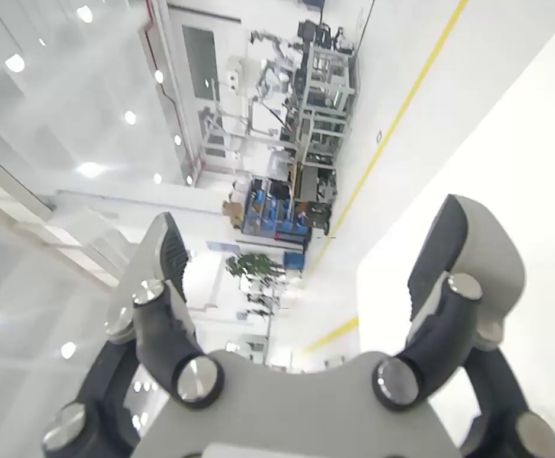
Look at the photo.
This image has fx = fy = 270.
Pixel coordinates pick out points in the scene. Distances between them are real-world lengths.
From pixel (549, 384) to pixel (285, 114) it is four hundred eighty-two centimetres.
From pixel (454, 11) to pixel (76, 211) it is five hundred ninety-three centimetres.
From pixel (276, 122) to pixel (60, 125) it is three hundred fifty-three centimetres.
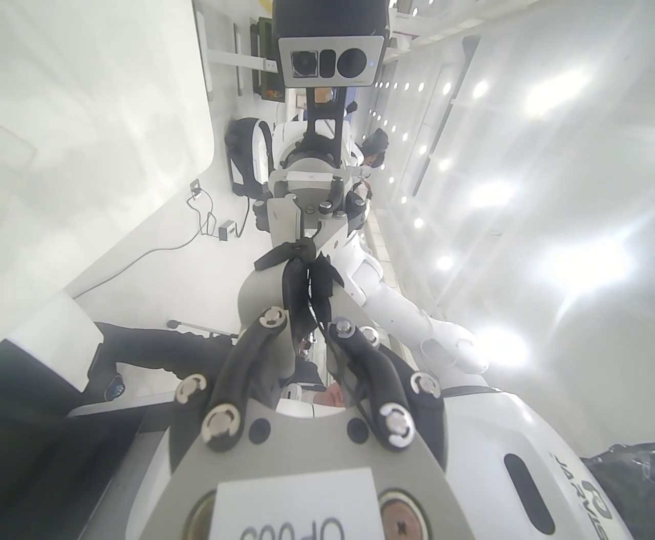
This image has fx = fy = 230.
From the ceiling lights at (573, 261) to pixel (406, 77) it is five hundred twenty-one centimetres.
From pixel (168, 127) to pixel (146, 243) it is one hundred sixteen centimetres.
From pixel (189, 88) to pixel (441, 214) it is five hundred fifty-three centimetres.
